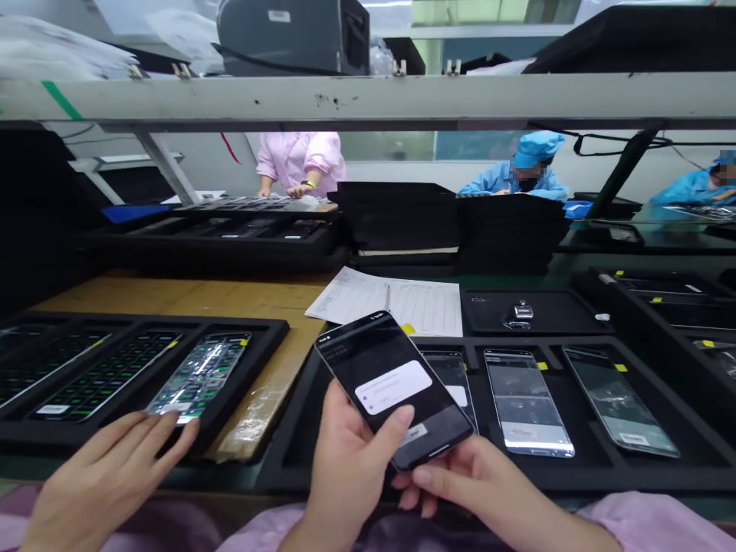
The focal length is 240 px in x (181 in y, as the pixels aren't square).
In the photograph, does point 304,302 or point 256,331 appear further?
point 304,302

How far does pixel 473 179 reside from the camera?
1.353m

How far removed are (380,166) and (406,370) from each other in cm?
161.5

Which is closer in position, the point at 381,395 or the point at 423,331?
the point at 381,395

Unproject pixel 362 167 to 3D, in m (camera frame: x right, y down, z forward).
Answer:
(-0.031, -0.873, 1.512)

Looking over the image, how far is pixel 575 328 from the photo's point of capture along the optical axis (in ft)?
1.277

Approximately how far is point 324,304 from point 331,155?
3.437 feet

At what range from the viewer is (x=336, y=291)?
0.554m

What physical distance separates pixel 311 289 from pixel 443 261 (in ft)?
1.103

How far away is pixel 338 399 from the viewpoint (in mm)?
210

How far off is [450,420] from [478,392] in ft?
0.467

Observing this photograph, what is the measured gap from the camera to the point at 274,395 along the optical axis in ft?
1.150

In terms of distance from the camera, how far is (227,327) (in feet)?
1.475

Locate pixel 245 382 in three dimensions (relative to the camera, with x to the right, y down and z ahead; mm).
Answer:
(-161, 190, 356)

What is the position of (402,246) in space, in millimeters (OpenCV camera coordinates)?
(85, -97, 591)

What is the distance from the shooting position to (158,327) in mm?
483

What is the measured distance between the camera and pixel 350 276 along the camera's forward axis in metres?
0.612

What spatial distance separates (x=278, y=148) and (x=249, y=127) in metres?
0.459

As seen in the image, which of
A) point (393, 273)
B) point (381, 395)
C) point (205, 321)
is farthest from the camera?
point (393, 273)

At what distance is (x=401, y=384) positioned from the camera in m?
0.211

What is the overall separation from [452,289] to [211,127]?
3.561 ft

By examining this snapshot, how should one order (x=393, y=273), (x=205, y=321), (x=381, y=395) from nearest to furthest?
(x=381, y=395), (x=205, y=321), (x=393, y=273)
